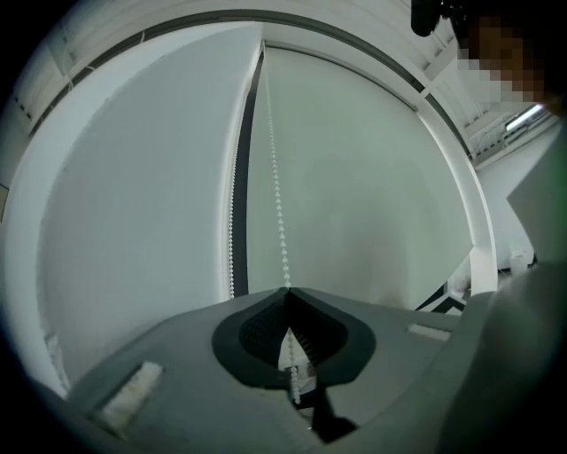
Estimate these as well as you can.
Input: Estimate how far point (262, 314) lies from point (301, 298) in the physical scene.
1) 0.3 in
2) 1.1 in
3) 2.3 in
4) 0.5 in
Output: 2
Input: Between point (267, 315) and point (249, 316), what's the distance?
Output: 0.6 in
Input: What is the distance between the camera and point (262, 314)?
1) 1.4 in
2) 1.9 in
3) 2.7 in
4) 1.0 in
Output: 3
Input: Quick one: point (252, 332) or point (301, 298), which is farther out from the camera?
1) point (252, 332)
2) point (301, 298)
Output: 2
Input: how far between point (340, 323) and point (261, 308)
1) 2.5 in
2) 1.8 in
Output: 2
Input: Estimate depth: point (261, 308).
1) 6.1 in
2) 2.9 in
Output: 2
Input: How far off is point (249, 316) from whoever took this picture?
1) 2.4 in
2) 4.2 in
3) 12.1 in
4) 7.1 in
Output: 1
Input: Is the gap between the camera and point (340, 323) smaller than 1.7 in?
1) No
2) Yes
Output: 1
